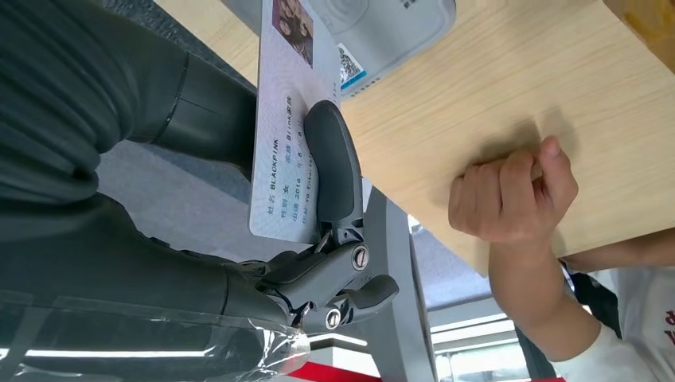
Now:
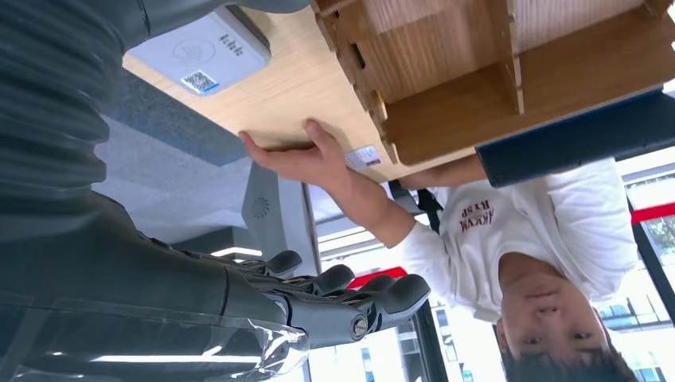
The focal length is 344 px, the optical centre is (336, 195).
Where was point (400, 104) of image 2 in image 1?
out of view
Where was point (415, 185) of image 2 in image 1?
[597, 264]
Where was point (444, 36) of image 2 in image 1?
out of view
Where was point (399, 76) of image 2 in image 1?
out of view
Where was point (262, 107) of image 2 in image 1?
[412, 133]
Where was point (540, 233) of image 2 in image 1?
out of view
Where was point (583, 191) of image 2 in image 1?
out of view
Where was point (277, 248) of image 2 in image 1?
[386, 341]
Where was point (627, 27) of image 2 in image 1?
out of view
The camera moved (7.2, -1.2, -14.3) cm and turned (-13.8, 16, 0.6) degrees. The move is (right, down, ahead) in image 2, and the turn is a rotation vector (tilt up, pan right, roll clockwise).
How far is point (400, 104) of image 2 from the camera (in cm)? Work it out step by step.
In image 1: out of view, so can't triangulate
Depth ≈ 29.8 cm
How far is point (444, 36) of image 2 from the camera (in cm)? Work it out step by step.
In image 1: out of view, so can't triangulate
Depth ≈ 25.5 cm
